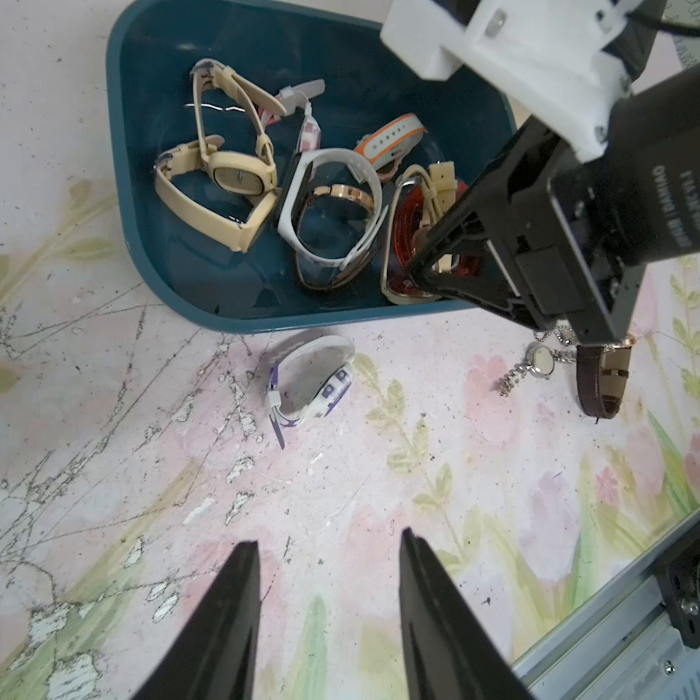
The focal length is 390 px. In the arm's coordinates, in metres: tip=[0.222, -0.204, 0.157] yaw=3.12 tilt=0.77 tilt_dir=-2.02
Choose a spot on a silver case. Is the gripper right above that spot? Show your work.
Silver case: pixel (439, 182)
Where the gripper would land: (237, 487)
Gap right in the picture ≈ 0.106 m
Gap up in the picture ≈ 0.171 m
Picture right, in the arm's axes = (cos(yaw), sin(yaw)) = (cos(3.12), sin(3.12)) = (-1.000, 0.022)
Picture up, in the arm's axes = (-sin(yaw), cos(yaw)) = (-0.022, -1.000)
Move = gap right × picture right + gap up × picture up = 0.106 × (-1.000, 0.022) + 0.171 × (-0.022, -1.000) = (-0.110, -0.169) m
Goal = tip + move = (0.222, -0.204) + (-0.110, -0.169) = (0.112, -0.373) m
Distance to move = √((-0.110)² + (-0.169)²) = 0.202 m
Lined up (within 0.02 m)? 0.202 ≥ 0.02, so no
